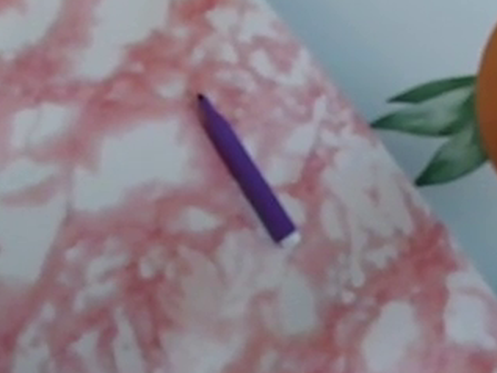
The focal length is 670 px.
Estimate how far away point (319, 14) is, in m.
0.637
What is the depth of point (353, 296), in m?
0.477
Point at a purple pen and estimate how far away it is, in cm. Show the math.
Position in the image: (243, 171)
Edges: (197, 98), (291, 243)
Size in the image = √((291 - 197)² + (243 - 98)²) = 173 px
Real size ≈ 11.8 cm
Depth = focal length × real size / size in the image = 670 × 11.8 / 173 = 45.7 cm
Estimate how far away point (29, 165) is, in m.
0.331
